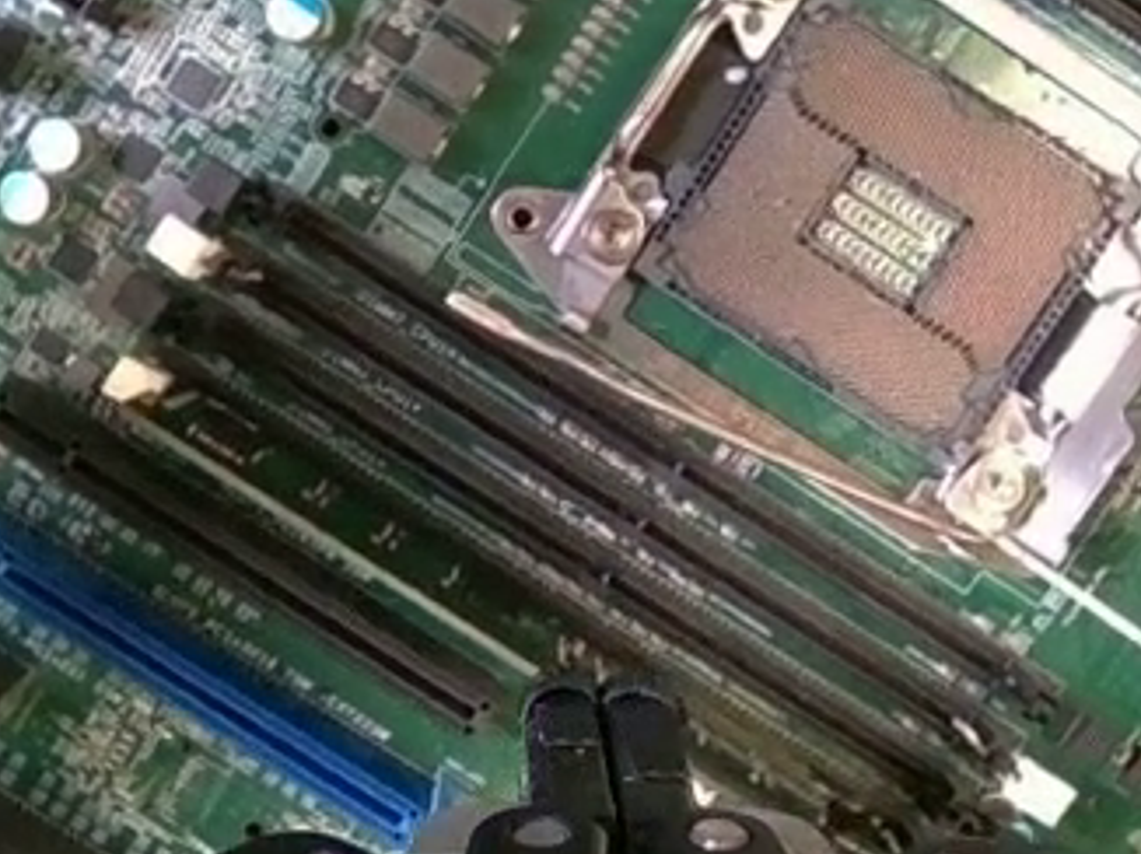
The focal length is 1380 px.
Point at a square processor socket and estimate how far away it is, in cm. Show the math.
Pixel: (883, 225)
Opposite edges: (727, 127), (1044, 334)
Size in the image = sqrt((1044 - 727)**2 + (334 - 127)**2) = 379 px
Physical size ~ 5.7 cm
Distance = focal length * physical size / size in the image = 1380 * 5.7 / 379 = 20.8 cm
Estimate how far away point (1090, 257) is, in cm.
20.6
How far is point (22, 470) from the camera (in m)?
0.218
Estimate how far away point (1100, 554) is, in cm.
21.3
